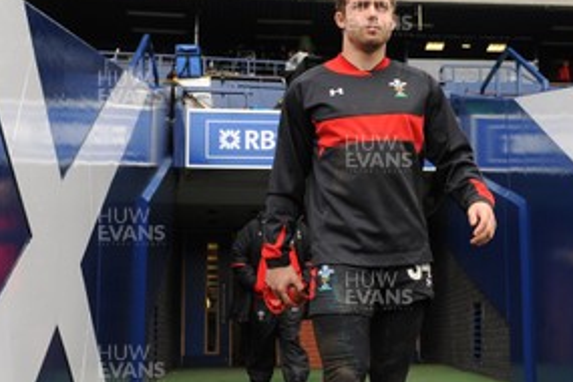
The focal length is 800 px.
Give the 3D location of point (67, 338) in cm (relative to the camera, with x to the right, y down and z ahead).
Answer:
(-98, 67, 373)

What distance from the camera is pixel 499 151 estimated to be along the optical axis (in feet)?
24.7

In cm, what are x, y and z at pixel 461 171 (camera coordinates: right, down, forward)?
(61, -7, 273)

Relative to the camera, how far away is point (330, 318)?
8.22 feet

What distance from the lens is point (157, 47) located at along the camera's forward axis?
1954cm

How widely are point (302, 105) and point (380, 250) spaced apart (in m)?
0.55

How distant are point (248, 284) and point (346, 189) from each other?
4.41 metres

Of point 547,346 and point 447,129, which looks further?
point 547,346

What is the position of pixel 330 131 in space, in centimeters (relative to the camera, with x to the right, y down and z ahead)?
(15, -19, 262)

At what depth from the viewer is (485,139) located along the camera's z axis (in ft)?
26.3

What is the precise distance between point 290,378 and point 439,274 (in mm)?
4913

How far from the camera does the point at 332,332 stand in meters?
2.50

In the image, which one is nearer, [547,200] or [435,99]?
[435,99]

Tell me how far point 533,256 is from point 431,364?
15.6 ft

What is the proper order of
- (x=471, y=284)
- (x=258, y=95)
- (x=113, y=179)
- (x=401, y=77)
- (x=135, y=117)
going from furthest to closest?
(x=258, y=95)
(x=471, y=284)
(x=135, y=117)
(x=113, y=179)
(x=401, y=77)

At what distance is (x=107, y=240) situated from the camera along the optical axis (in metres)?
4.88

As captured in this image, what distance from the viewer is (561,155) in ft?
19.1

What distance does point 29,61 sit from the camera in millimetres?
3186

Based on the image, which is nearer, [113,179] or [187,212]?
[113,179]

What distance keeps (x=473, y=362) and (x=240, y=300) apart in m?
3.05

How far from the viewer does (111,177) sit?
16.6 feet

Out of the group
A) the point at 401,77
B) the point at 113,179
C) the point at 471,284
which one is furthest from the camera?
the point at 471,284

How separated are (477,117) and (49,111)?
18.9 feet
